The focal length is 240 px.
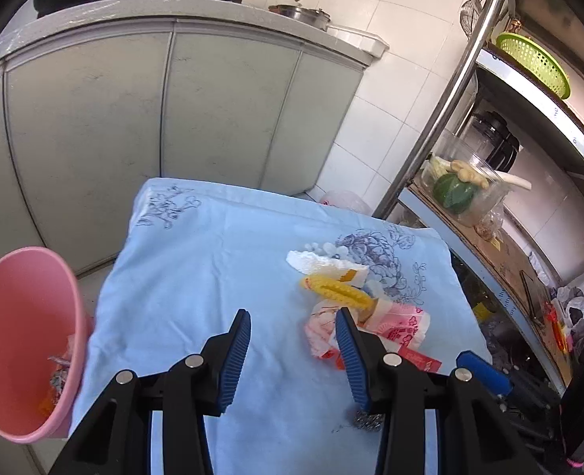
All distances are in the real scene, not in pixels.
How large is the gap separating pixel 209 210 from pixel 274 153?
643mm

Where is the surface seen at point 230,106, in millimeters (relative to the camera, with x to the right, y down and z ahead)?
(-171, -369, 604)

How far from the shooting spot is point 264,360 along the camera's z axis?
0.198 meters

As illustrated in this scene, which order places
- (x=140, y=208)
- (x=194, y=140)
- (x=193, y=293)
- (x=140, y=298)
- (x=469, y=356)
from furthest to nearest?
(x=194, y=140) > (x=140, y=208) > (x=193, y=293) > (x=140, y=298) > (x=469, y=356)

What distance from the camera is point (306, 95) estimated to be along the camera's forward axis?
0.753 m

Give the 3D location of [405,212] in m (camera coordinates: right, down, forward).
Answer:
(0.359, -0.083, 0.714)

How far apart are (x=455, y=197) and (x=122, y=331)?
2.018 feet

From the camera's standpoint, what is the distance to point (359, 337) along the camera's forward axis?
9.1 centimetres

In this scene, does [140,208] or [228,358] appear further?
[140,208]

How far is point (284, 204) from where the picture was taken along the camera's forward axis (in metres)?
0.343

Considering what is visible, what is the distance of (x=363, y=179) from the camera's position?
1.040m

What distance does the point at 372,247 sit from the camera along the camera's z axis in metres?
0.353

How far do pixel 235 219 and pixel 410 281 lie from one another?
0.268 meters

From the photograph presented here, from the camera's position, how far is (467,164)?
409 millimetres

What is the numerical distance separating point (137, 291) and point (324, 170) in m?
1.093

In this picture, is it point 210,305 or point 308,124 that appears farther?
point 308,124

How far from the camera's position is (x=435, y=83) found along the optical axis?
0.648 metres
